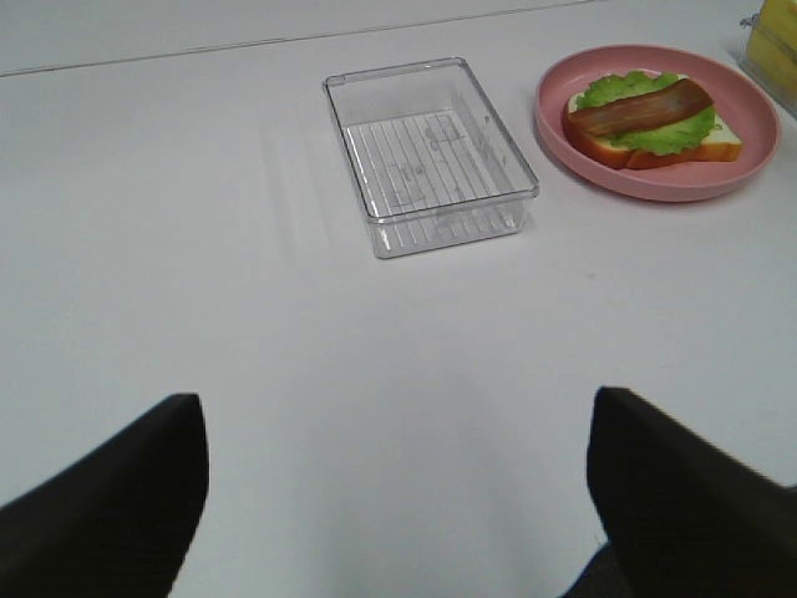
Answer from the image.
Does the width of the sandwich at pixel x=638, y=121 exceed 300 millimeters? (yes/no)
no
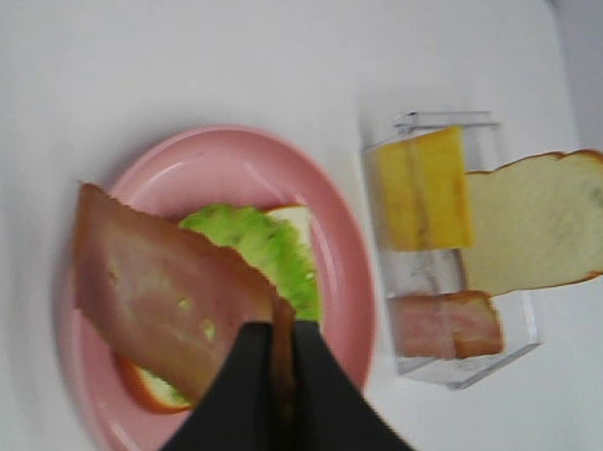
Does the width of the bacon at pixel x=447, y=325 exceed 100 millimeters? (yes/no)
no
